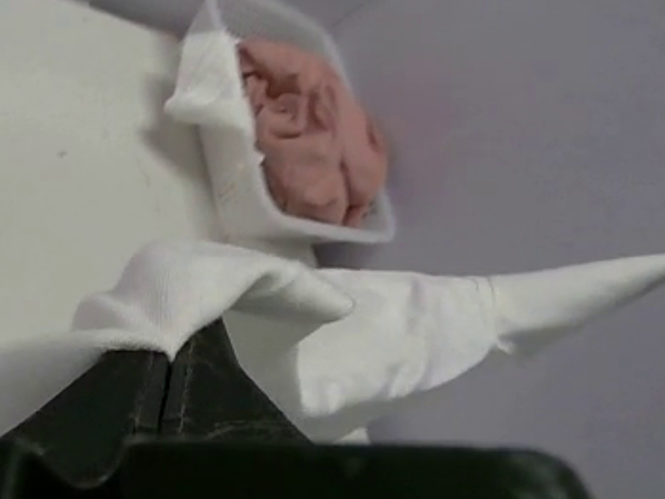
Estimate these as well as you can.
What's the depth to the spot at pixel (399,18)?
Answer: From where the picture was taken, the spot at pixel (399,18) is about 103.9 cm away.
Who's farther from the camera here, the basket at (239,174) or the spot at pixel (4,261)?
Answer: Of the basket at (239,174) and the spot at pixel (4,261), the one with the larger depth is the basket at (239,174).
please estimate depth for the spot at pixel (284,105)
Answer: The spot at pixel (284,105) lies at roughly 90.0 cm from the camera.
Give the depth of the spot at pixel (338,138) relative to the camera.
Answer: The camera is separated from the spot at pixel (338,138) by 94.0 cm.
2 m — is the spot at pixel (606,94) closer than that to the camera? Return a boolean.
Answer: true
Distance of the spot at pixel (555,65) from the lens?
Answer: From where the picture was taken, the spot at pixel (555,65) is about 91.1 cm away.
